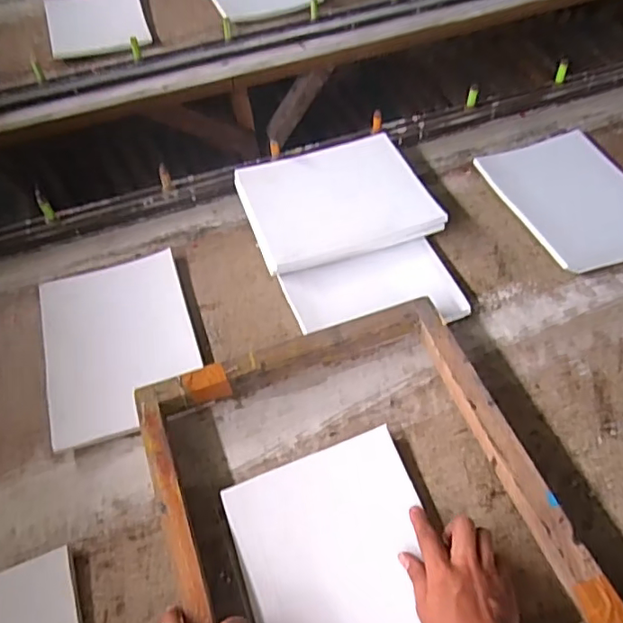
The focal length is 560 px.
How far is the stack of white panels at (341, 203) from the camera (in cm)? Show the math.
Opposite edges: (251, 227), (422, 183)
Physical size ≈ 28.1 cm
Size in the image = √((422 - 251)² + (227 - 183)²) = 177 px
Depth = focal length × physical size / size in the image = 560 × 28.1 / 177 = 88.9 cm
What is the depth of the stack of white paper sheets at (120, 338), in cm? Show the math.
Opposite edges: (45, 370), (194, 328)
Physical size ≈ 21.1 cm
Size in the image = √((194 - 45)² + (370 - 328)²) = 155 px
Depth = focal length × physical size / size in the image = 560 × 21.1 / 155 = 76.2 cm
